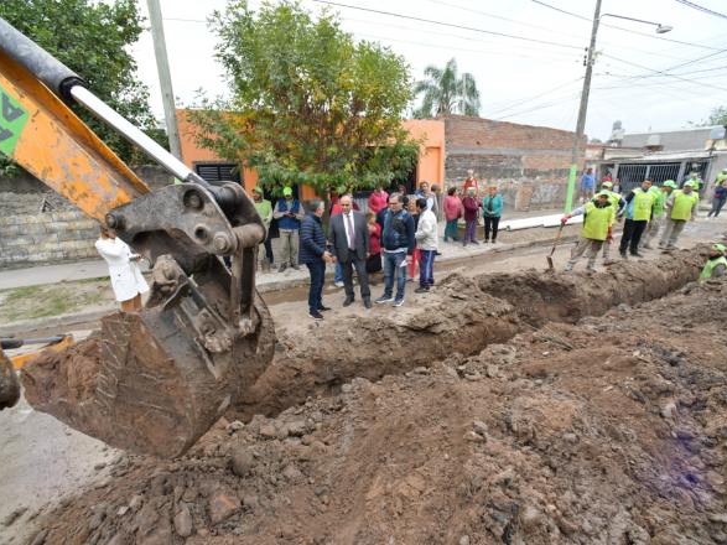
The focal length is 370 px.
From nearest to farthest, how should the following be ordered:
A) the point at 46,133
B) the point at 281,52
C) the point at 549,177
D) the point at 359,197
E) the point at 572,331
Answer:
the point at 46,133, the point at 572,331, the point at 281,52, the point at 359,197, the point at 549,177

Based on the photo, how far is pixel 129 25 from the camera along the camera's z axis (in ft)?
31.3

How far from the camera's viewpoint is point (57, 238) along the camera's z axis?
904 centimetres

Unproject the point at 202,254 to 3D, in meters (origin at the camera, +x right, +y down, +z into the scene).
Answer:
(-0.83, -0.09, 1.92)

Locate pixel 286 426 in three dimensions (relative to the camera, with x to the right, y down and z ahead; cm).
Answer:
(-61, 123, 296)

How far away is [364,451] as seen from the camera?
259cm

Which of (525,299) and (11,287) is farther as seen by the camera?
(11,287)

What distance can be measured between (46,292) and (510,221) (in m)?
13.4

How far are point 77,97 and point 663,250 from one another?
1216 cm

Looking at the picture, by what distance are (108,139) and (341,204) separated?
693 cm

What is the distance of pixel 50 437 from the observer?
343 centimetres

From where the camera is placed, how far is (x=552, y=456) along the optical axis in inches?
87.6

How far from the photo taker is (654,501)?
2067 millimetres

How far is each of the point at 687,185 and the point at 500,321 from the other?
871 cm

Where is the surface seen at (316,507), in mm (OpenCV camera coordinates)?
(-291, 1446, 2291)

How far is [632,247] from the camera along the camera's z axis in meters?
9.50

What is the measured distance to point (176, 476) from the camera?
7.98 feet

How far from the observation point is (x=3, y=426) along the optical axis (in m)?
3.60

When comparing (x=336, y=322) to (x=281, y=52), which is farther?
(x=281, y=52)

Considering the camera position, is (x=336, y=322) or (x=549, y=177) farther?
(x=549, y=177)

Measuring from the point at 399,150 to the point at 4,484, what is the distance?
8327mm

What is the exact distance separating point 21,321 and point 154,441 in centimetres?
606

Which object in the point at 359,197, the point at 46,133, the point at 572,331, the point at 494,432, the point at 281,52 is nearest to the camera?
the point at 46,133
